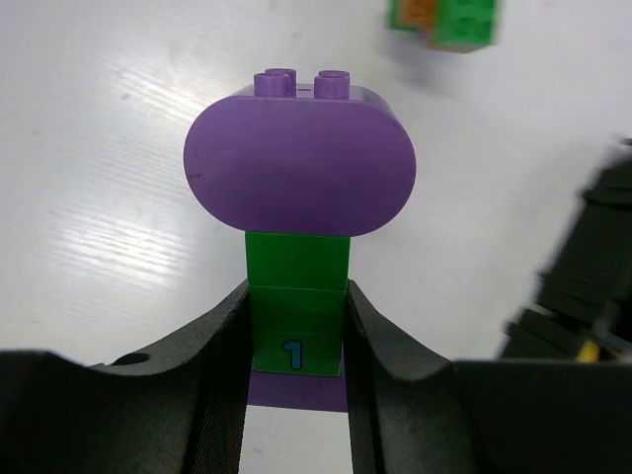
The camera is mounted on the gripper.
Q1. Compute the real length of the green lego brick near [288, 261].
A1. About 1.3 in.

